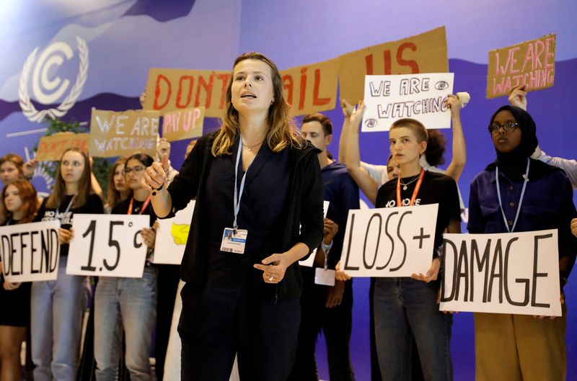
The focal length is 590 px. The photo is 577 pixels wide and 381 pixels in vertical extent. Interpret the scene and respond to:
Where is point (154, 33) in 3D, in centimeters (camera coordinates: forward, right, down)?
(671, -152, -178)

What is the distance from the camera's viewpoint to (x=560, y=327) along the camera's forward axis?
2.74 meters

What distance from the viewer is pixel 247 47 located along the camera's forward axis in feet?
19.6

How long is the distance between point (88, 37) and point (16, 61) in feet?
4.63

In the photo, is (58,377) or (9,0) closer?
(58,377)

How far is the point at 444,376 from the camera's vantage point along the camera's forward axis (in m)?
2.92

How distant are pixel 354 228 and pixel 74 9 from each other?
582 centimetres

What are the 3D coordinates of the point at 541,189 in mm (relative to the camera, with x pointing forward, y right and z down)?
(2859, 1222, -7)

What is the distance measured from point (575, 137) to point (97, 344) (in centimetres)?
343

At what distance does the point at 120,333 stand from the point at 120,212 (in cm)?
83

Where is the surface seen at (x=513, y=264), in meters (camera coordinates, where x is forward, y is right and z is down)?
(2.74, 1.05, 0.34)

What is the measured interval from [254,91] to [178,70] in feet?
9.68

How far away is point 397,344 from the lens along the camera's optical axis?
305 centimetres

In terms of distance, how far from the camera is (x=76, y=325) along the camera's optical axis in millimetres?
4090

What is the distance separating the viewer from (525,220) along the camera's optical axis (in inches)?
112

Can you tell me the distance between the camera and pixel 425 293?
2982 millimetres

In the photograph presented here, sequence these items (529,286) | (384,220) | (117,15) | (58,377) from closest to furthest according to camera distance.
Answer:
1. (529,286)
2. (384,220)
3. (58,377)
4. (117,15)

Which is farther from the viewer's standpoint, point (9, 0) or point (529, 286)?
point (9, 0)

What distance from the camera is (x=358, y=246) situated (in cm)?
323

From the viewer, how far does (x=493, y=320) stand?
2.84 meters

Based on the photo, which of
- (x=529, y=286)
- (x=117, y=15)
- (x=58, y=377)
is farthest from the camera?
(x=117, y=15)

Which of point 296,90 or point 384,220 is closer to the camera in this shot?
point 384,220

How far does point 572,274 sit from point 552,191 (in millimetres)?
1273
